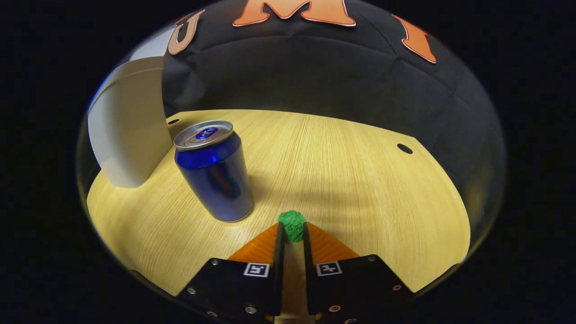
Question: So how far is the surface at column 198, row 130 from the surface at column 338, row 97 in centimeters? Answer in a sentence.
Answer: The surface at column 198, row 130 and the surface at column 338, row 97 sit about 39.0cm from each other.

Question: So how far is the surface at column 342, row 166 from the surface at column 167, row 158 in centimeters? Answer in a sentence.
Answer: The surface at column 342, row 166 and the surface at column 167, row 158 sit about 35.2cm from each other.

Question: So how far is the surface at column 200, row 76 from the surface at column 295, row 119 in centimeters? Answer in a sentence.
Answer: The surface at column 200, row 76 and the surface at column 295, row 119 sit about 41.8cm from each other.

